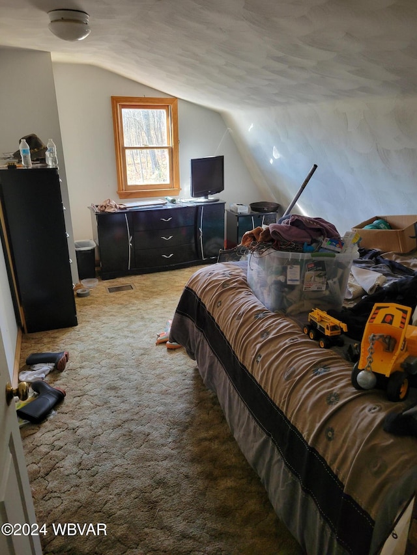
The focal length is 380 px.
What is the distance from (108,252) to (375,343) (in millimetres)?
3434

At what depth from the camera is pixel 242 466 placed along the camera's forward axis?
1850 millimetres

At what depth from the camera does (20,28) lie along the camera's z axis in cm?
247

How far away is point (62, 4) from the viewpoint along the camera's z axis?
6.40 feet

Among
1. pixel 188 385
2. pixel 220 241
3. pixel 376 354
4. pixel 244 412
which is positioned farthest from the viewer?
pixel 220 241

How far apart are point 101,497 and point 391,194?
2.67m

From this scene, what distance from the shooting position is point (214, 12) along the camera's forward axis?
1.71 meters

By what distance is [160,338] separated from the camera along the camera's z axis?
302cm

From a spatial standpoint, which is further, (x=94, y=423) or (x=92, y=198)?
(x=92, y=198)

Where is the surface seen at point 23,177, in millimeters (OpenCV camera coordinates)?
(-1392, -751, 2863)

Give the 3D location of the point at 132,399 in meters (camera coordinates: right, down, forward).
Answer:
(-0.47, 0.76, 2.35)

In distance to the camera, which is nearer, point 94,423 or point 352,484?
point 352,484

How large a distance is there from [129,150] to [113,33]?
82.1 inches

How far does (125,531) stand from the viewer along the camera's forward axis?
1.55 m

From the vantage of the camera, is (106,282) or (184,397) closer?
(184,397)

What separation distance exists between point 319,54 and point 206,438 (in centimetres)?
203

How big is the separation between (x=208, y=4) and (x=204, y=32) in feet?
1.28

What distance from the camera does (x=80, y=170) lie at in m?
4.41

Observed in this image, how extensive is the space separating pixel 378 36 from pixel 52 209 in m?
2.43

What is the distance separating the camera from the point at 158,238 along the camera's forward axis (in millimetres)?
4445

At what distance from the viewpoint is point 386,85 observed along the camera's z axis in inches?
77.8

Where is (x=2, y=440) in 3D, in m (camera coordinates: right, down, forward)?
(-0.52, 0.42, 0.97)

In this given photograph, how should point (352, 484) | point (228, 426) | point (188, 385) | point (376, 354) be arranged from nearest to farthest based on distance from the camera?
point (352, 484) → point (376, 354) → point (228, 426) → point (188, 385)
